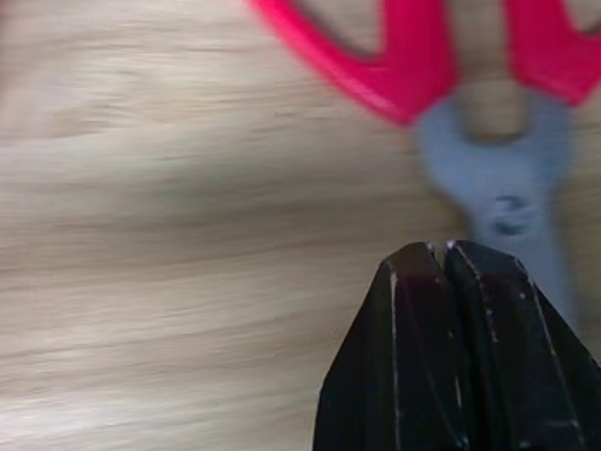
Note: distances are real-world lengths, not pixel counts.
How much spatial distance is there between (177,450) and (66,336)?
0.084ft

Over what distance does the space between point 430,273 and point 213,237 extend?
0.146 ft

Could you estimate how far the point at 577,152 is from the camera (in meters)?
0.115

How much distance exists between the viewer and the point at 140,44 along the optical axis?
122mm

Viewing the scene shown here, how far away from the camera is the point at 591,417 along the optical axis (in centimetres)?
6.4

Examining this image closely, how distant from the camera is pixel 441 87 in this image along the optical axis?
114 millimetres

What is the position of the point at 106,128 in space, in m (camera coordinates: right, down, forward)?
(-0.033, -0.017, 0.120)

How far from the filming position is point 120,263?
116 millimetres

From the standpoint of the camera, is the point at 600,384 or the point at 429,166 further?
the point at 429,166

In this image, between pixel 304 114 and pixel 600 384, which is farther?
pixel 304 114

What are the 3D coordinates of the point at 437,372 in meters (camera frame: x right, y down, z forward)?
(0.014, 0.015, 0.069)

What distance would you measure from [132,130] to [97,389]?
0.141 ft

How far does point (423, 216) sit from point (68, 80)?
0.065 meters

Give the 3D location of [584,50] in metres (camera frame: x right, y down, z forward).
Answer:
(0.050, -0.031, 0.114)

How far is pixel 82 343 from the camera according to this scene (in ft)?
0.376

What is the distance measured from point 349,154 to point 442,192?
0.017 metres

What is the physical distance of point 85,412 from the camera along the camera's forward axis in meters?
0.113

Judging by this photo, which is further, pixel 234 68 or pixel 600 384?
pixel 234 68

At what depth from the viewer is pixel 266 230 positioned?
116 millimetres

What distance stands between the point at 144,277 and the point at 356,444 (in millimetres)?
61

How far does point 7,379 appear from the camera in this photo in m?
0.114
